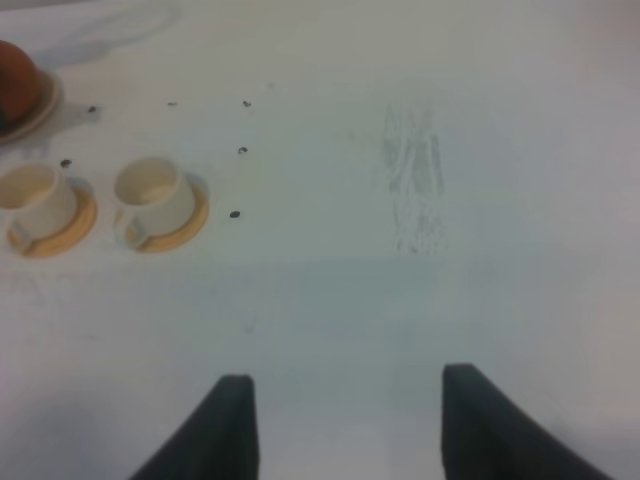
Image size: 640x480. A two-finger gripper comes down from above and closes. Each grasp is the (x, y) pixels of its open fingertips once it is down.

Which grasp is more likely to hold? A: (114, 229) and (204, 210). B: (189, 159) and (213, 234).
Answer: A

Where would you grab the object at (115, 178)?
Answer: [[108, 230], [204, 187]]

